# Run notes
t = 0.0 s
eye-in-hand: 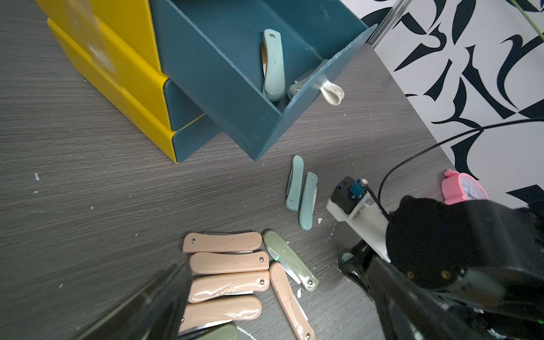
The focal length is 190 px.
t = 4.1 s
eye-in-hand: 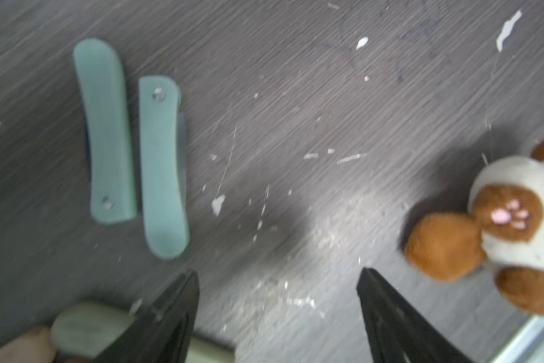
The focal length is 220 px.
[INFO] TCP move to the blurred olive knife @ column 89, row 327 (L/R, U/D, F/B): left 3.9 inches / down 1.5 inches / forward 0.2 inches
